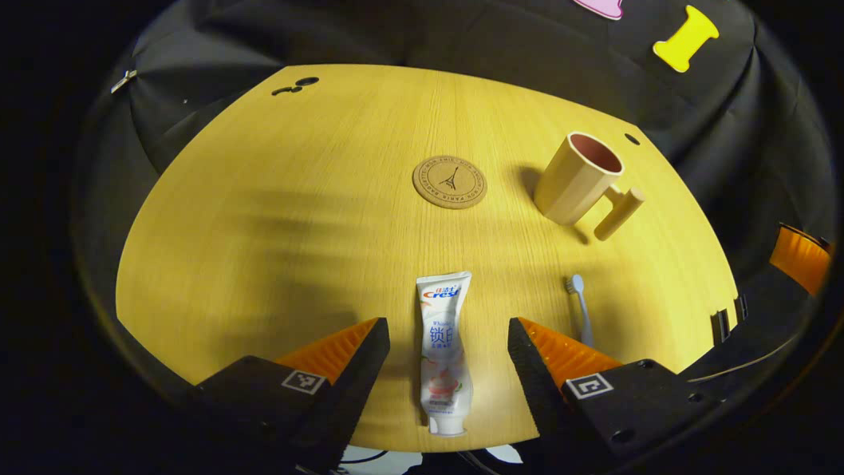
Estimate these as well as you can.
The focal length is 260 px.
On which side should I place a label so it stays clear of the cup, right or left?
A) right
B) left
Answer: B) left
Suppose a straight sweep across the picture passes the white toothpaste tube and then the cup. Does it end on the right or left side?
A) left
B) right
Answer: B) right
